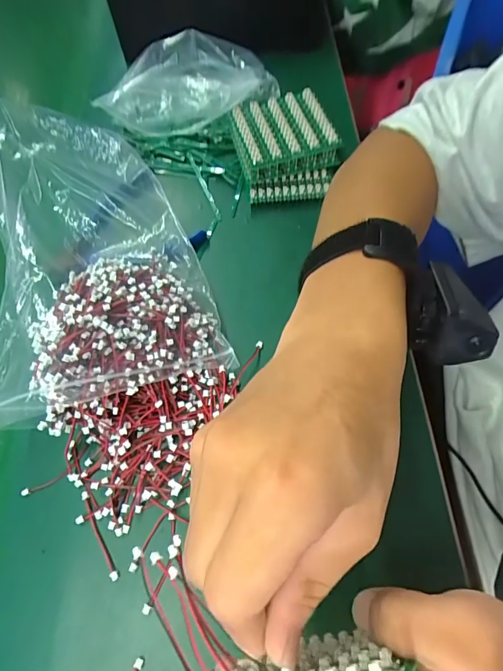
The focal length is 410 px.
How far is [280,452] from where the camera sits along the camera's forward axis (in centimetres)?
12.0

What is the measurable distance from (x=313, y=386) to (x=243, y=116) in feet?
1.077

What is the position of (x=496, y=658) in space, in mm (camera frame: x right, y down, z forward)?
(84, 110, 139)

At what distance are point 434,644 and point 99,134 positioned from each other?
0.382 m

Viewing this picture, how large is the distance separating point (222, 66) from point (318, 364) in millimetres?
380

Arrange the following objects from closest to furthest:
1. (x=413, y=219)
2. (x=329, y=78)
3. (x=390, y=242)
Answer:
(x=390, y=242), (x=413, y=219), (x=329, y=78)

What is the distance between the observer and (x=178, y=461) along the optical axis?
10.83 inches

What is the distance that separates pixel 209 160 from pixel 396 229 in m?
0.256

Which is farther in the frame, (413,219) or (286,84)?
(286,84)

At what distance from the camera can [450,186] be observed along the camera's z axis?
262 millimetres

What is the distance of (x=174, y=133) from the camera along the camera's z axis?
41.4 cm

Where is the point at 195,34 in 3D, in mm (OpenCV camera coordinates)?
(-54, -289, 391)

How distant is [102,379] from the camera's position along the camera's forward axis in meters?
0.266

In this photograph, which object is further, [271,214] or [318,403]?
[271,214]

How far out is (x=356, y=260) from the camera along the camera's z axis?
0.201 meters

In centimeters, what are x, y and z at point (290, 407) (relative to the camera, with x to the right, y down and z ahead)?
(1.3, 2.4, 13.6)

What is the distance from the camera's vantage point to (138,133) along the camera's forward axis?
417 mm

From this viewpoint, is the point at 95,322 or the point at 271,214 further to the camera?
the point at 271,214

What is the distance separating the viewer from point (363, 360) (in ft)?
0.525

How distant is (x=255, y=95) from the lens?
16.18 inches

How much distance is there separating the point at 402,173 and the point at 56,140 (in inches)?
10.05

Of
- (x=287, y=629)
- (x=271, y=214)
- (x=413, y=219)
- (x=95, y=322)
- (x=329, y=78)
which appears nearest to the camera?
(x=287, y=629)

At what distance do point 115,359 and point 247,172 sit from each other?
0.215 meters
